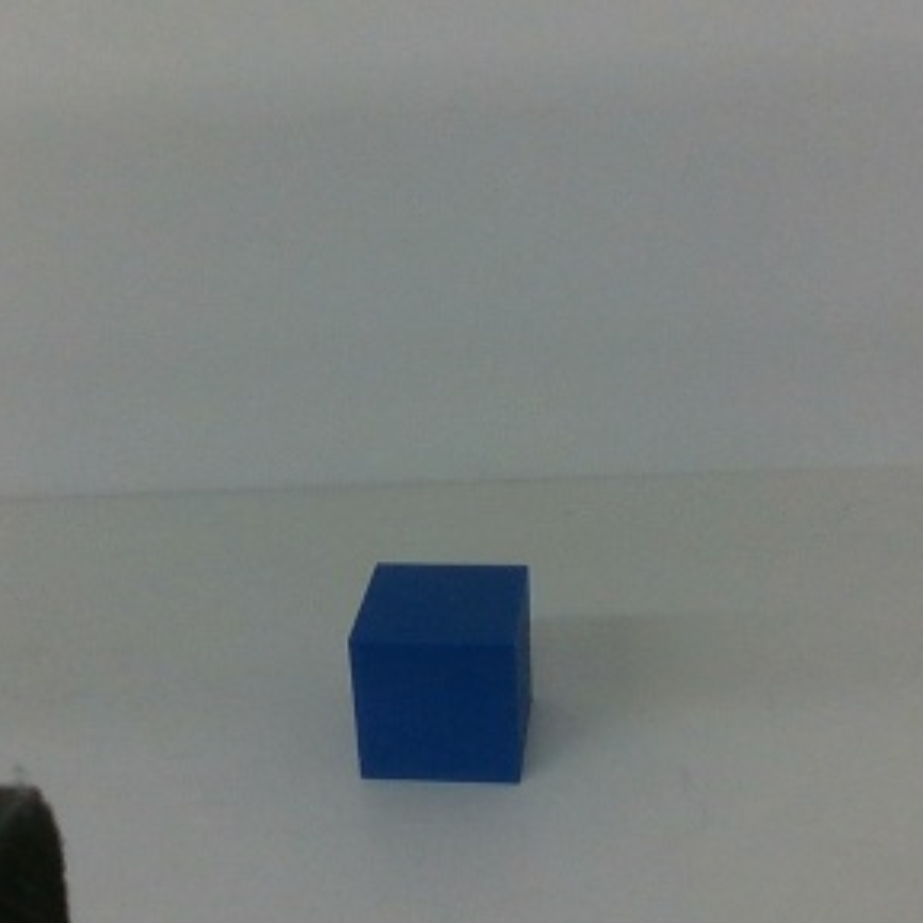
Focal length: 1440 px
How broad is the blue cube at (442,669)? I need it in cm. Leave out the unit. 5.2
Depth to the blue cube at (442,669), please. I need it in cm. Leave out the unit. 42.6
